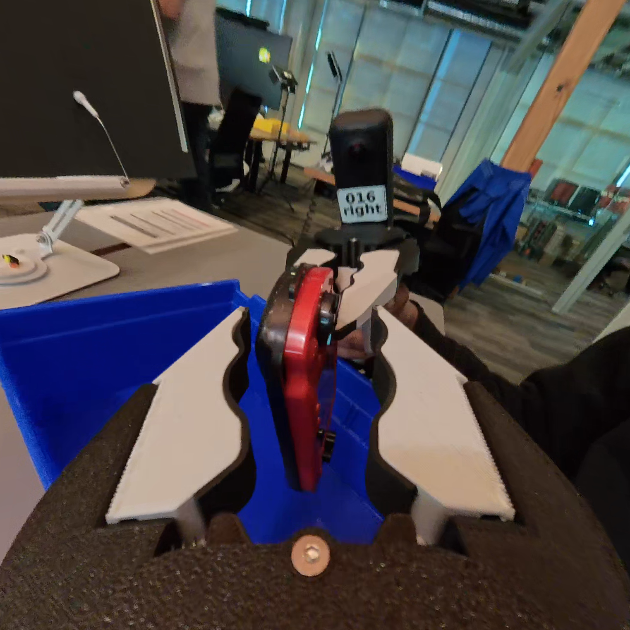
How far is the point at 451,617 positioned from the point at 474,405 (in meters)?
0.050

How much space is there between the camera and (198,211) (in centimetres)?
86.2

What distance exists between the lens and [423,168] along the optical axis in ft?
8.480

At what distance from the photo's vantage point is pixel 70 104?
0.377m

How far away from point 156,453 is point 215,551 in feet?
0.094

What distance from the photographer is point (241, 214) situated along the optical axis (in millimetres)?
3401

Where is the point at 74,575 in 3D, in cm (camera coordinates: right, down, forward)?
(-3.8, 4.1, 4.9)

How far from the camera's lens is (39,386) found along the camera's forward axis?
0.263 m

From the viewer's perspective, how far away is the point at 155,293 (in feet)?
0.999

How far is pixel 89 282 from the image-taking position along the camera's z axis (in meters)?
0.459

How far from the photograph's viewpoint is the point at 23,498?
0.220m

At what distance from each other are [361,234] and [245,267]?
421 millimetres

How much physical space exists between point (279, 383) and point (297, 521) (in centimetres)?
19.3

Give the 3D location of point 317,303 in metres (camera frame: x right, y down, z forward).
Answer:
(0.001, -0.004, 0.127)

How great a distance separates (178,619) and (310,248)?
0.781 ft

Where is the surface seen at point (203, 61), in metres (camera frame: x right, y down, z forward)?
(-0.415, -0.931, 1.319)

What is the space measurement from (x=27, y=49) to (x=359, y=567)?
19.84 inches

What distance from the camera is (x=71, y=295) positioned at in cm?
43.1
